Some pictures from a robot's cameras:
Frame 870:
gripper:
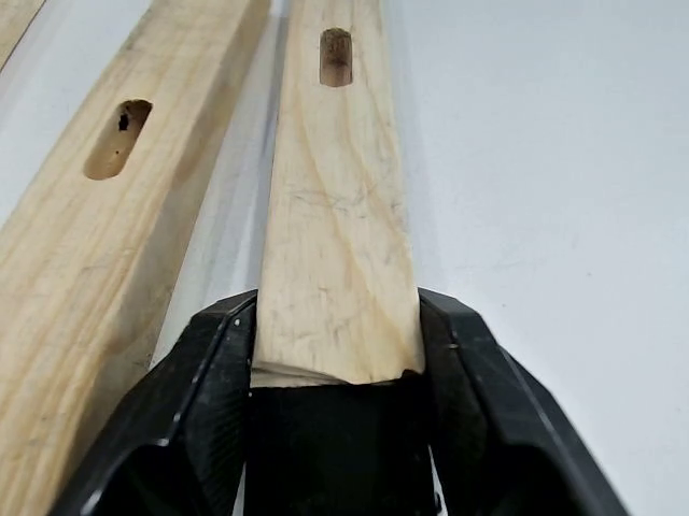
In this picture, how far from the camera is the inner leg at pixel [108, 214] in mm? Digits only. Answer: 91
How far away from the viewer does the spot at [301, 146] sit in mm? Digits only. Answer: 103
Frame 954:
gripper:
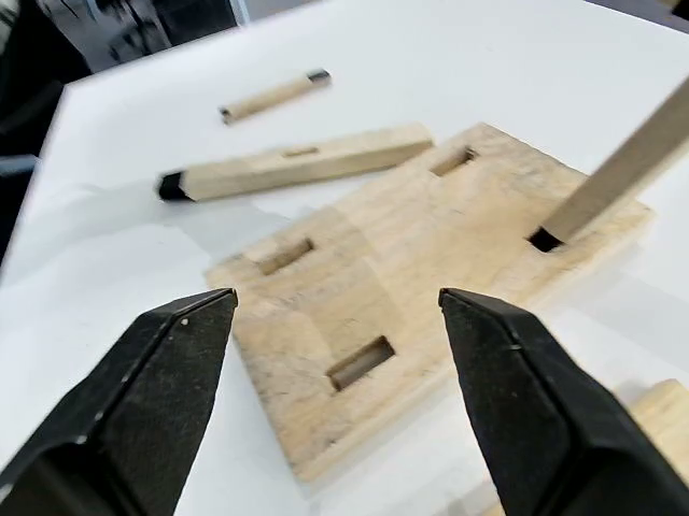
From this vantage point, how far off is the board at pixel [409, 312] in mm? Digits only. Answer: 175
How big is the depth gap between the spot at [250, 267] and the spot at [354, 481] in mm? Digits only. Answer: 57
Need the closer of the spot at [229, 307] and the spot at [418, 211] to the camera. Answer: spot at [229, 307]
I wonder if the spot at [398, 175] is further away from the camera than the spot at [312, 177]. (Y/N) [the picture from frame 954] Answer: N
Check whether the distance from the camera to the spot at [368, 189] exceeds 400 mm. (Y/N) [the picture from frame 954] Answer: N
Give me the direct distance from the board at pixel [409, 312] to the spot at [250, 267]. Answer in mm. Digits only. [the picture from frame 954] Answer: 106
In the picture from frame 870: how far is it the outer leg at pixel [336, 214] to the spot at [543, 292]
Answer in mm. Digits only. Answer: 71
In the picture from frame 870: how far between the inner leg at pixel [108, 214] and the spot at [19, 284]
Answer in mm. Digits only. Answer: 27
